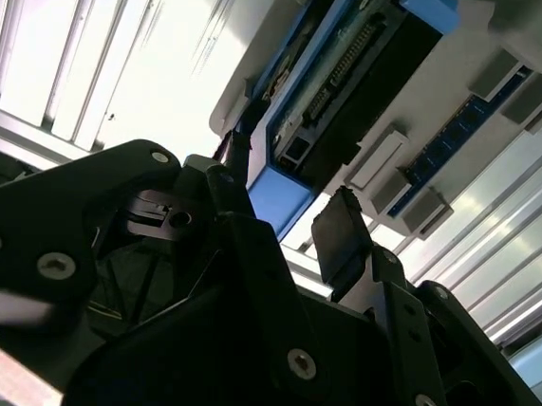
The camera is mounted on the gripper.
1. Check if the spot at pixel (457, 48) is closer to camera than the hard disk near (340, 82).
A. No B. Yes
A.
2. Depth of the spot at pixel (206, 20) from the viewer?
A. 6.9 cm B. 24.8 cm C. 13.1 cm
B.
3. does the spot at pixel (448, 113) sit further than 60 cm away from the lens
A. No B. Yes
A.
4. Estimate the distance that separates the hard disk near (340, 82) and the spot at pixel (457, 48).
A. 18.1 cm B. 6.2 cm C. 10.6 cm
A.
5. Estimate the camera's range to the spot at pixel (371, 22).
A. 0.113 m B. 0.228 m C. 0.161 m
A.
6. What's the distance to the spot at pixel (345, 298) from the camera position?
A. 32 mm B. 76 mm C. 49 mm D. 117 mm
D.
